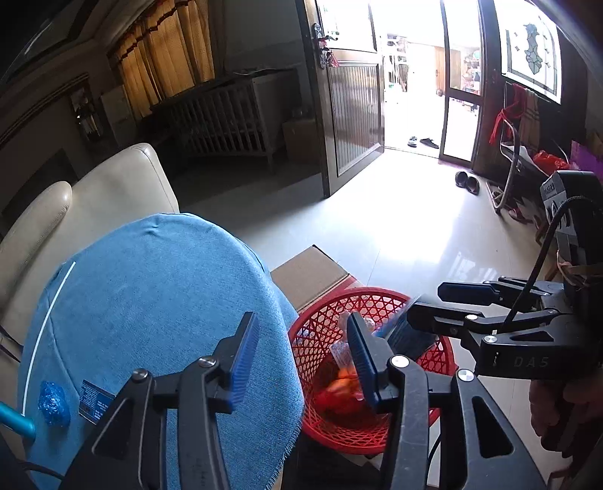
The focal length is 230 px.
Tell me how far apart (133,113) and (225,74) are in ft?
7.987

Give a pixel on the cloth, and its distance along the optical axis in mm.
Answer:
[158, 302], 321 mm

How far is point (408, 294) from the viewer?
3.042 ft

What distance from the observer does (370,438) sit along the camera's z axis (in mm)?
229

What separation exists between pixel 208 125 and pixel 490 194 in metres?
2.517

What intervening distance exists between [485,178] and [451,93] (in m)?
0.824

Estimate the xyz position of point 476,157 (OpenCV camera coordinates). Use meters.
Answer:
(1.595, -0.915, 1.490)

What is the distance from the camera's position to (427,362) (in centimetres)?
29.1

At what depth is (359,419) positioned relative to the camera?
0.297m

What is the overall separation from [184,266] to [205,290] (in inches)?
3.22

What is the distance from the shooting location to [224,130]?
5.685ft

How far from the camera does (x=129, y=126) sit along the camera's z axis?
111.75 inches

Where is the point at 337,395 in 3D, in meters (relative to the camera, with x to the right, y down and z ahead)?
(0.056, 0.210, 0.306)

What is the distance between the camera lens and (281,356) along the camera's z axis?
244mm

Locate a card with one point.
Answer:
(95, 400)

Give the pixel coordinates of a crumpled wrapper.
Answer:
[54,402]

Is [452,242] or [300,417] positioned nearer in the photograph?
[300,417]

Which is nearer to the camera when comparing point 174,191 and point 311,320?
point 311,320

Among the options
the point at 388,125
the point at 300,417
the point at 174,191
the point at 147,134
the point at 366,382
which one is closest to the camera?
the point at 366,382

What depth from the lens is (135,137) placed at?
302.3 centimetres
